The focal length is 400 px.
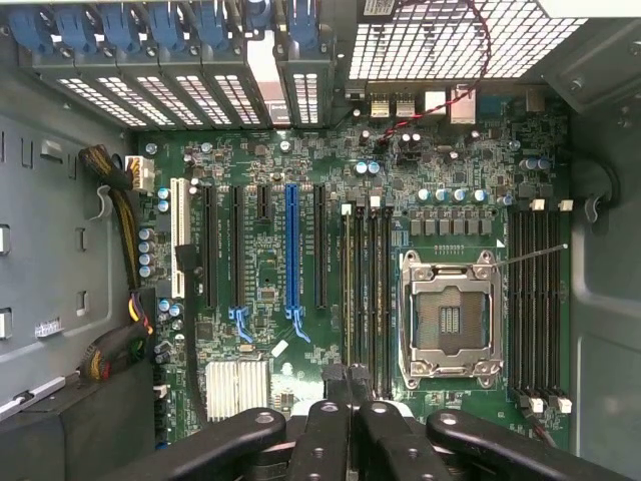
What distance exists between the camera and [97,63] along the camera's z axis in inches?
7.33

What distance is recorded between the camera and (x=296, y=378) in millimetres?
295

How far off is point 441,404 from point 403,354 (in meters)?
0.05

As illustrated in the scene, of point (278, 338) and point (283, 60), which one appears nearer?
point (283, 60)

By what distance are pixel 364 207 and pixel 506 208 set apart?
110mm

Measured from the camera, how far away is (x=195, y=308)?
296 mm

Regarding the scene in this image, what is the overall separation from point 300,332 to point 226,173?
5.11 inches

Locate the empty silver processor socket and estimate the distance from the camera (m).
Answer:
[450, 318], 0.292 m

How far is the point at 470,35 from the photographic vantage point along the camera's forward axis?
0.646 feet

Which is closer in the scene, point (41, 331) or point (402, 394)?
point (41, 331)

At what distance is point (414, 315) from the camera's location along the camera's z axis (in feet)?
0.95

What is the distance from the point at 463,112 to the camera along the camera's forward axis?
0.866ft

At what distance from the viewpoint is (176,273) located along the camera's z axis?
0.921 ft

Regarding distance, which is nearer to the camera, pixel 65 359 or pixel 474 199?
pixel 65 359

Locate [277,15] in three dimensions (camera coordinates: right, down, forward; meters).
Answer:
(-0.019, -0.103, 0.176)

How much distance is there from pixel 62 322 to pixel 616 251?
343 millimetres

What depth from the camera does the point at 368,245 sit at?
292 millimetres

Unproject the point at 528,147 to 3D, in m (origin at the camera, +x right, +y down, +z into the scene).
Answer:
(0.157, -0.073, 0.294)
